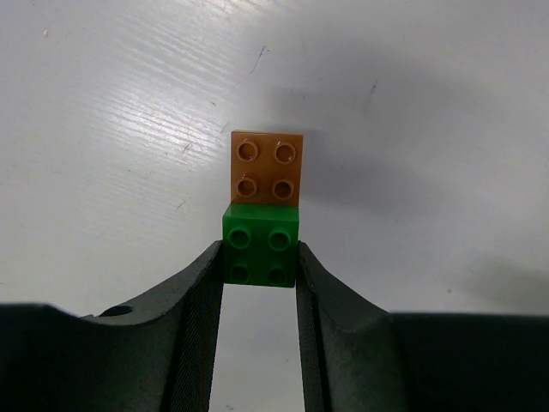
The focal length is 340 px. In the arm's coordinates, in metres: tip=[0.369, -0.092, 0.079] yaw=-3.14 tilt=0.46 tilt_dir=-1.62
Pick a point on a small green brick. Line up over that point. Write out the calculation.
Small green brick: at (260, 232)
Going straight down, the gripper lands at: (259, 248)
Offset right in the image ≈ 0.000 m
Offset up in the image ≈ 0.013 m
Image right, in the arm's axes = (cos(yaw), sin(yaw)) = (cos(-3.14), sin(-3.14)) = (-1.000, -0.002)
Image up, in the arm's axes = (-sin(yaw), cos(yaw)) = (0.002, -1.000)
Move = offset right × image right + offset up × image up = 0.000 × (-1.000, -0.002) + 0.013 × (0.002, -1.000) = (0.000, -0.013) m
Target = tip + move = (0.369, -0.092) + (0.000, -0.013) = (0.369, -0.105) m
Distance to move = √(0.000² + (-0.013)²) = 0.013 m
Lined up before the move (within 0.02 m)? 0.013 < 0.02, so yes
